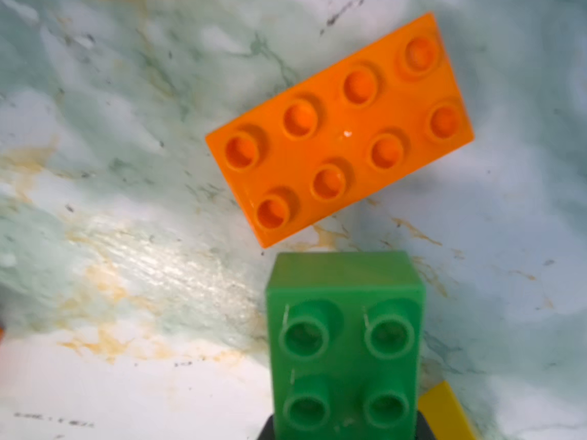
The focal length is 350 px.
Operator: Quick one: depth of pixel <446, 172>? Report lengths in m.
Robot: The estimated depth of pixel <446, 172> from the camera is 0.107 meters.
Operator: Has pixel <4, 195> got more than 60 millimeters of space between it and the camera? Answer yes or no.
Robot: yes
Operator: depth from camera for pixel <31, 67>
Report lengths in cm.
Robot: The distance between the lens and pixel <31, 67> is 11.1 centimeters.
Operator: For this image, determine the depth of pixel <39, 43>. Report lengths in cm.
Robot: The distance from the camera to pixel <39, 43> is 10.9 centimeters.
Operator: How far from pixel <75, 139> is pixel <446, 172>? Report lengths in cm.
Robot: The Euclidean distance from pixel <446, 172> to pixel <75, 139> measures 11.5 centimeters.
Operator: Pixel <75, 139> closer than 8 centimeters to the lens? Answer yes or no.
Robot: no
